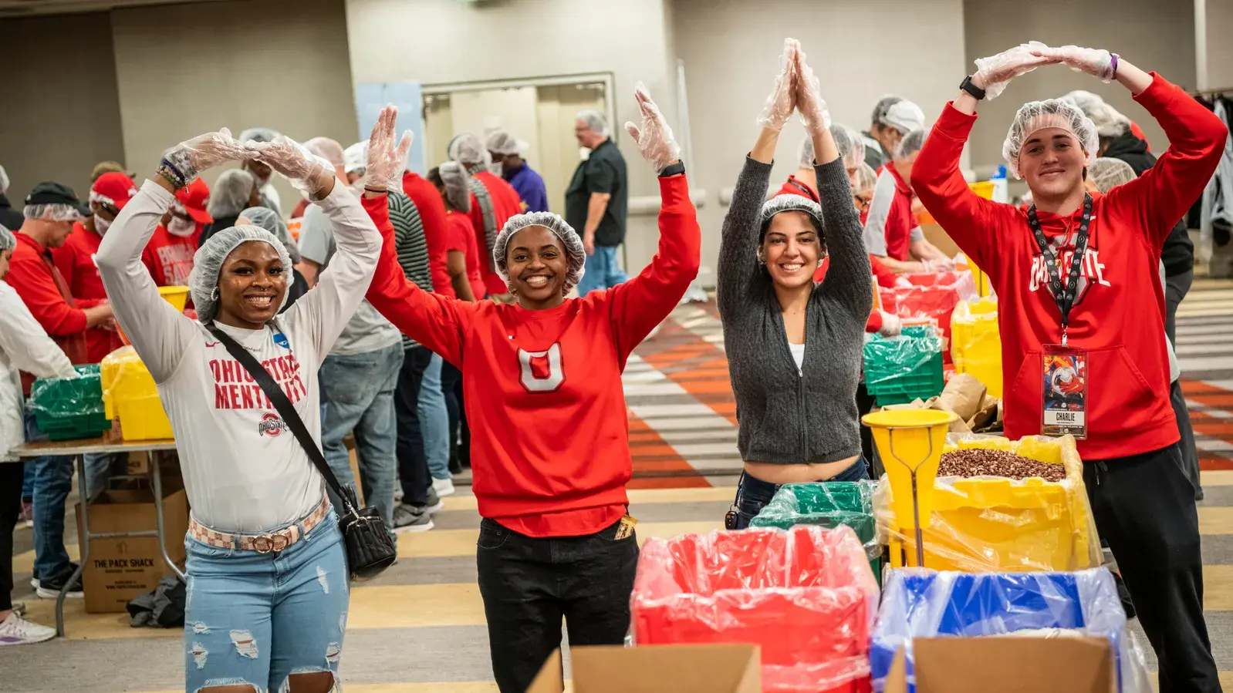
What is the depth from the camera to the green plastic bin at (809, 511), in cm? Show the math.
Opposite edges: (749, 522), (880, 581)
Physical size across the view ≈ 30.9 cm
Size in the image = sqrt((880 - 749)^2 + (581 - 522)^2) = 144 px
Focal length ≈ 1200 px
Distance from the camera = focal length * physical size / size in the image = 1200 * 30.9 / 144 = 257.5 cm
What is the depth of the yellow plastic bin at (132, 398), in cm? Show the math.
Opposite edges: (114, 350), (145, 440)
Physical size across the view ≈ 36.7 cm
Size in the image = sqrt((145 - 114)^2 + (440 - 350)^2) = 95 px
Distance from the camera = focal length * physical size / size in the image = 1200 * 36.7 / 95 = 463.6 cm
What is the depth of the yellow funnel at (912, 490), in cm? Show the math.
Opposite edges: (928, 409), (893, 564)
Physical size across the view ≈ 29.3 cm
Size in the image = sqrt((928 - 893)^2 + (564 - 409)^2) = 159 px
Distance from the camera = focal length * physical size / size in the image = 1200 * 29.3 / 159 = 221.1 cm
